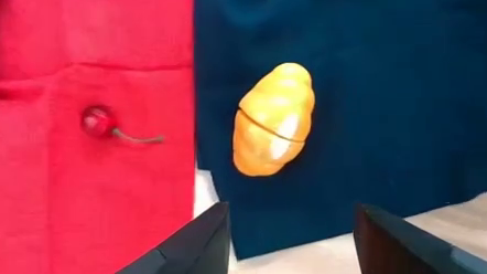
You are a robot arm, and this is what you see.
the navy cloth at <400, 77> left or right of hand ... Right.
fingertip plane to the navy cloth at <400, 77> ... 138 millimeters.
gripper tip distance to the small red cherry at <98, 122> ... 184 millimeters.
